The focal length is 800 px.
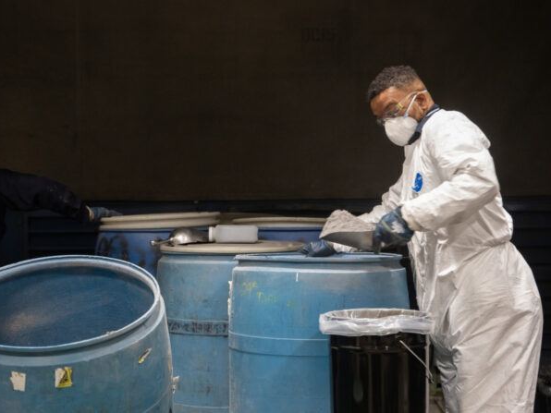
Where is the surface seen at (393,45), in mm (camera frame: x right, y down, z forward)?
(808, -1102, 5505)

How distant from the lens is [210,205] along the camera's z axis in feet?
17.6

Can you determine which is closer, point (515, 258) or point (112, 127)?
point (515, 258)

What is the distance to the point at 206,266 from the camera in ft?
11.3

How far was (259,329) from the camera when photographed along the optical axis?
117 inches

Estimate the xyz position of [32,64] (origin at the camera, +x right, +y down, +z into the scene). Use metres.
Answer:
(-1.59, -0.93, 5.29)

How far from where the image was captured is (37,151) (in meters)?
5.32

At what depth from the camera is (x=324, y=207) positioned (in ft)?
17.6

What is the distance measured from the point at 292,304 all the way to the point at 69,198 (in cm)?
183

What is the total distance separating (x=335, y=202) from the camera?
542 centimetres

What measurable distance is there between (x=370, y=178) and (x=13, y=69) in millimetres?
2466

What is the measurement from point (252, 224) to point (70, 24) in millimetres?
2235

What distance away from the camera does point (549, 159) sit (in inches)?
222

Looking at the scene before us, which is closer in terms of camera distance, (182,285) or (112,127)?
(182,285)

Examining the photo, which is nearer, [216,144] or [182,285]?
[182,285]

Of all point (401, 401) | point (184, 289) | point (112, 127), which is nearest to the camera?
point (401, 401)

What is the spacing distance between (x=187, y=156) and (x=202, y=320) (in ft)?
6.94

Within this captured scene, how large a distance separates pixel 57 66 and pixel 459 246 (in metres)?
3.34

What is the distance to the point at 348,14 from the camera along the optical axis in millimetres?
5498

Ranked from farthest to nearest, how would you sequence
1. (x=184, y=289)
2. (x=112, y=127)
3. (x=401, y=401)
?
(x=112, y=127) → (x=184, y=289) → (x=401, y=401)

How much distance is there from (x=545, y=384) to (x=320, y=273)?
1.72m

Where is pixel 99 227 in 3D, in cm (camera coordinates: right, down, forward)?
(-91, 11, 417)

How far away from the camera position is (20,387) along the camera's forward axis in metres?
2.25
